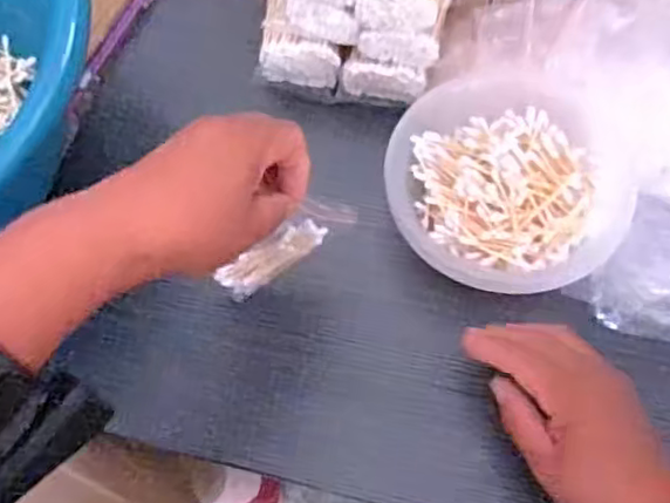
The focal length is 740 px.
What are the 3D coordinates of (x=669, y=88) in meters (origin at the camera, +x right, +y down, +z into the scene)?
(0.238, -0.116, 0.504)

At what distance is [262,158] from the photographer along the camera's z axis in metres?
0.401

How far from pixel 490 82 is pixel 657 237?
169 mm

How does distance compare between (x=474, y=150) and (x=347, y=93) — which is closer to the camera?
(x=474, y=150)

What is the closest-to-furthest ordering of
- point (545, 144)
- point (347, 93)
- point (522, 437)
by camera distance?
point (522, 437) < point (545, 144) < point (347, 93)

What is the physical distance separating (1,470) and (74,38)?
0.260 meters

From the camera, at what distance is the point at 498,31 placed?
573 millimetres

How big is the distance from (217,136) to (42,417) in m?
0.156

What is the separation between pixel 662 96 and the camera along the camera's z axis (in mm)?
505

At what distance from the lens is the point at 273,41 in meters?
0.582

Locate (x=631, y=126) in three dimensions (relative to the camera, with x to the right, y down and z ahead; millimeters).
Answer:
(211, -89, 505)

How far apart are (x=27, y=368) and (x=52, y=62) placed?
0.690ft

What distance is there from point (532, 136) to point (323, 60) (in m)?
0.178

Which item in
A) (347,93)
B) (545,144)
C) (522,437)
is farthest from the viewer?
(347,93)

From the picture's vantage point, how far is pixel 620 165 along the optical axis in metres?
0.501

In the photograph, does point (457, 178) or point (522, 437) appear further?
point (457, 178)

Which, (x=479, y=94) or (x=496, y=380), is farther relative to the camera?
(x=479, y=94)

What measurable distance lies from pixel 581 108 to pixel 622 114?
0.097ft

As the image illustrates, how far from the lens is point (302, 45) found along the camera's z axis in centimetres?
57.7

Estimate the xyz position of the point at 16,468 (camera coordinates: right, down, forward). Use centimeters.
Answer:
(-14.2, 9.7, 35.6)

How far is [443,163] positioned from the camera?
1.689 feet

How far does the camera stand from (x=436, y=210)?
1.699 feet

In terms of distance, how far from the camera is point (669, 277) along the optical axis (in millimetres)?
517
